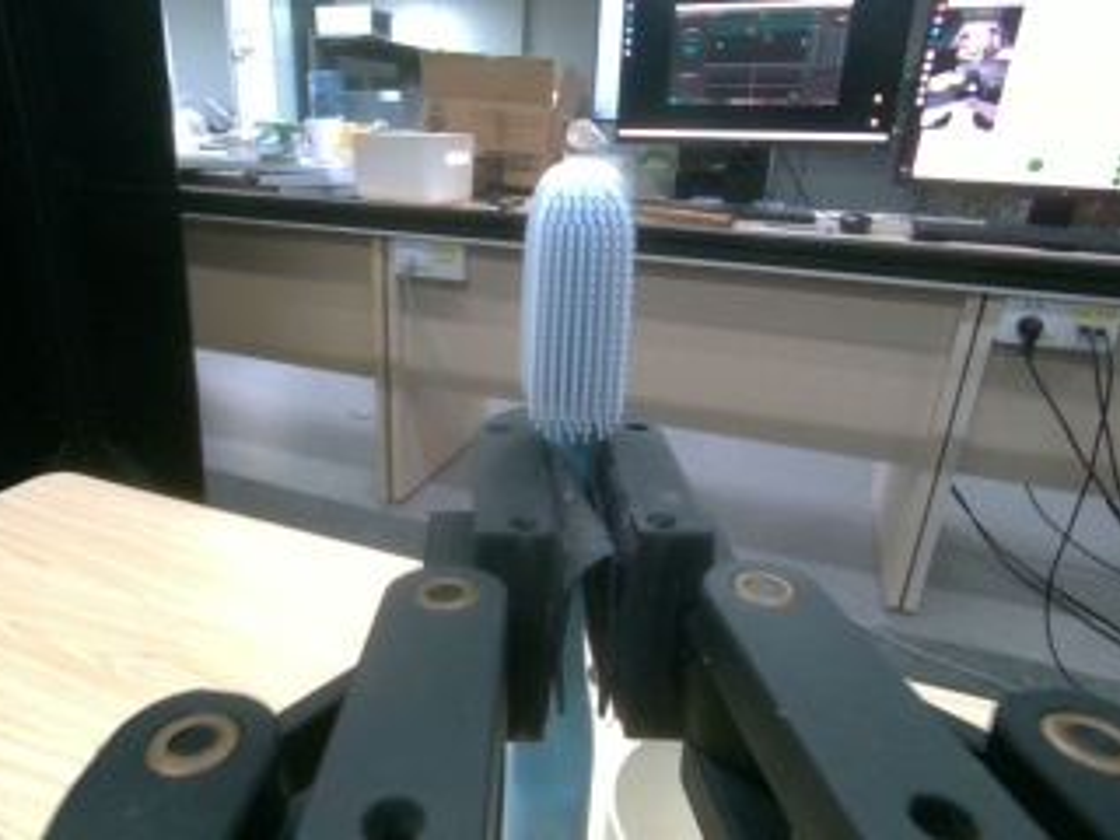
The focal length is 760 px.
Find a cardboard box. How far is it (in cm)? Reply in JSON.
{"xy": [502, 96], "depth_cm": 182.2}
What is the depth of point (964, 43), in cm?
140.4
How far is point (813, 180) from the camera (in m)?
1.781
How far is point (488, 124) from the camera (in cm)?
184.8
